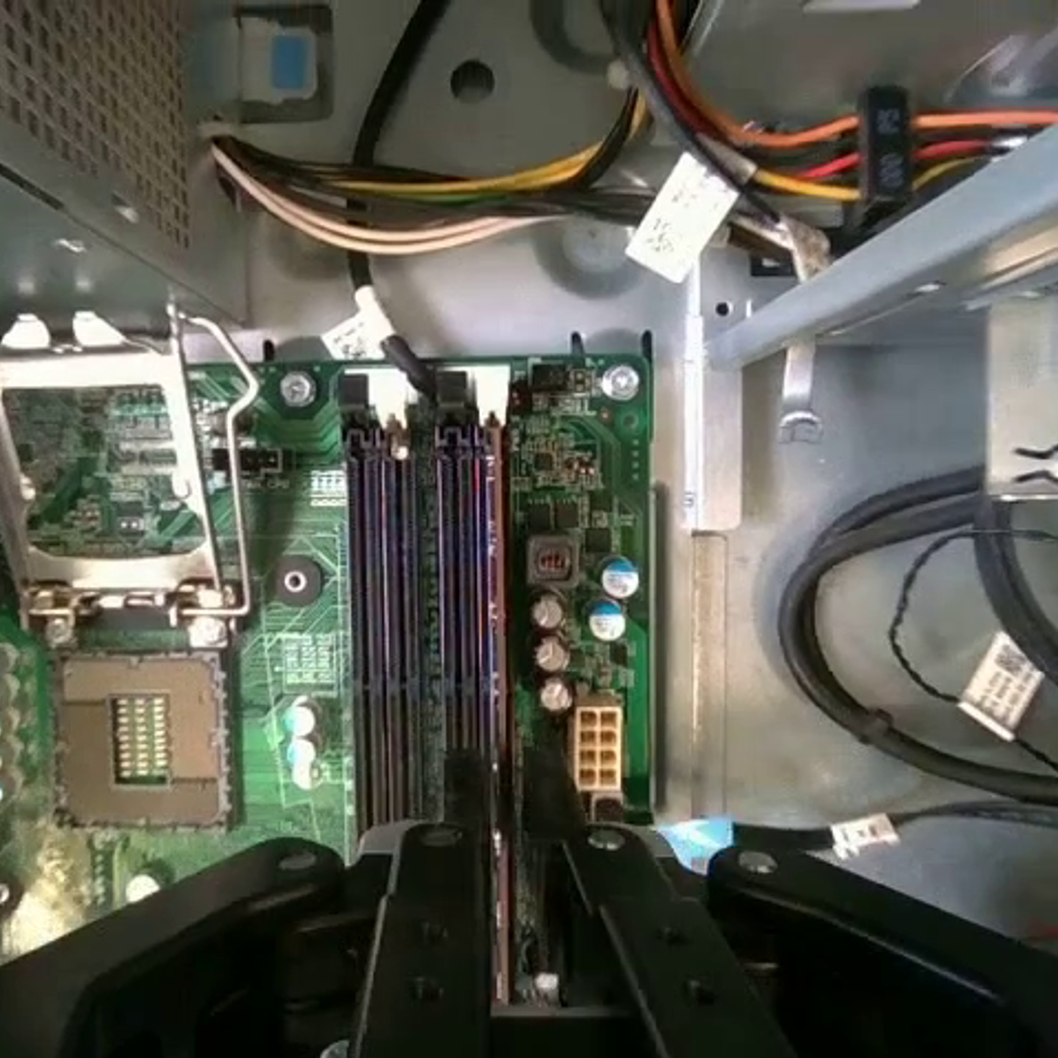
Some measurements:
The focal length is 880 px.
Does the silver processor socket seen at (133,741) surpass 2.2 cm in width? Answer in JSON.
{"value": true}
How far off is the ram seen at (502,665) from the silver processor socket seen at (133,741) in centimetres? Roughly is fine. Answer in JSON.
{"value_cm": 9}
